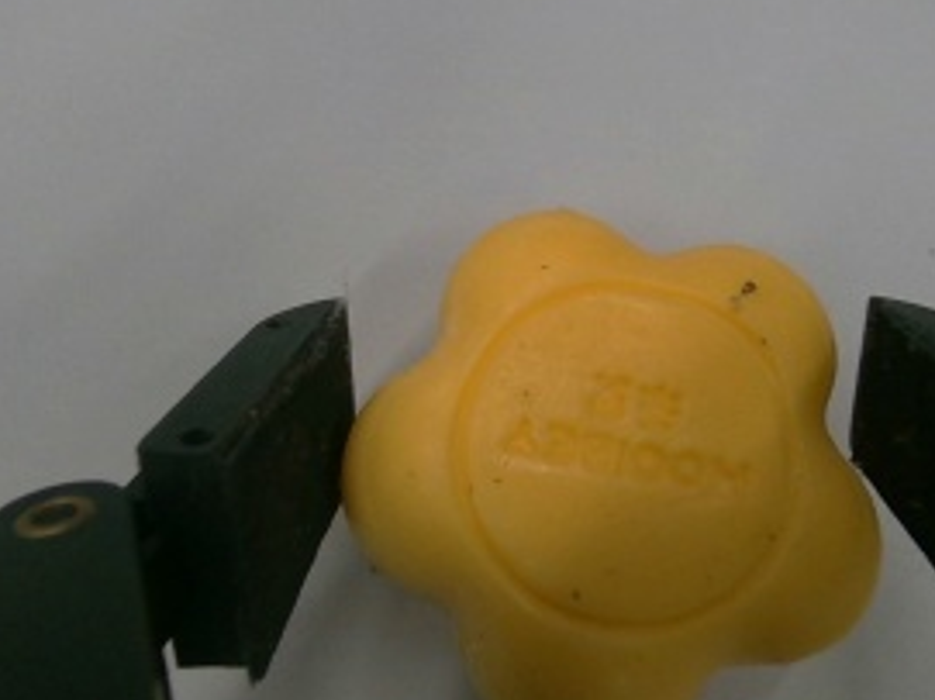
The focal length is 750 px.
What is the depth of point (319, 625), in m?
0.109
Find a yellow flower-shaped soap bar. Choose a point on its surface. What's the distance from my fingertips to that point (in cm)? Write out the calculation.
Where the fingertips would meet: at (592, 353), depth ≈ 11.4 cm
Yellow flower-shaped soap bar: at (605, 491), depth ≈ 8.3 cm
Ahead = object depth - fingertip depth = 8.3 - 11.4 = -3.1 cm
Right of the fingertips ≈ -0.1 cm
Down from the fingertips ≈ 1.3 cm
Total distance = sqrt(ahead^2 + right^2 + down^2) = sqrt((-3.1)^2 + (-0.1)^2 + 1.3^2) = 3.4 cm
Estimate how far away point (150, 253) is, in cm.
12.6
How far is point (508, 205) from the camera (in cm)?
13.0
